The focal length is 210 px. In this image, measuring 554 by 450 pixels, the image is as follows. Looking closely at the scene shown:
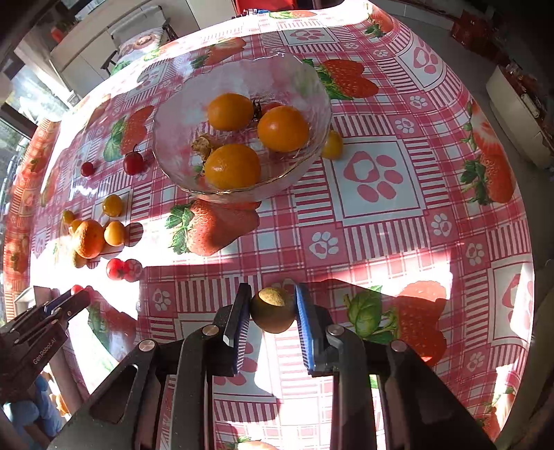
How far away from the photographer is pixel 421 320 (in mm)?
117

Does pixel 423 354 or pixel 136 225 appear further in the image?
pixel 136 225

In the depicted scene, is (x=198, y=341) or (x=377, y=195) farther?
(x=377, y=195)

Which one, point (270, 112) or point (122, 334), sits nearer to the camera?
point (270, 112)

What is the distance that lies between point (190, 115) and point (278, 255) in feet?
0.444

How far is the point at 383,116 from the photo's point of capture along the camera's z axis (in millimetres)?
152

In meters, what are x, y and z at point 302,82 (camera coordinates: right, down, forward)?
(0.023, -0.115, 0.127)

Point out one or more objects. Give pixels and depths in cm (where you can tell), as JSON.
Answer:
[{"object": "brown fruit", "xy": [272, 309], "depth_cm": 10.5}, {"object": "dimpled mandarin", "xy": [88, 238], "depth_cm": 14.5}, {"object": "clear textured glass bowl", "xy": [180, 114]}]

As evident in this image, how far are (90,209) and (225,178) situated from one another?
20.0cm

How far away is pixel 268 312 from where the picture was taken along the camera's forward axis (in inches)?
4.13

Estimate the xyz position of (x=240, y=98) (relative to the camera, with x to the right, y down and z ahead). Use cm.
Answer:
(-2.5, -10.7, 14.0)

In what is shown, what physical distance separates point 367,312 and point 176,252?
0.480 ft

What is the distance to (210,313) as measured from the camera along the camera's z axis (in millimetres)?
142

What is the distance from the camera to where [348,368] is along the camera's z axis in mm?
53

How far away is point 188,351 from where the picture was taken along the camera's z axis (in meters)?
0.061

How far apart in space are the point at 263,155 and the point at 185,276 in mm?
109

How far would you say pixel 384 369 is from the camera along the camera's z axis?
5.7 centimetres

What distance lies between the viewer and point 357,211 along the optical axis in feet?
0.462
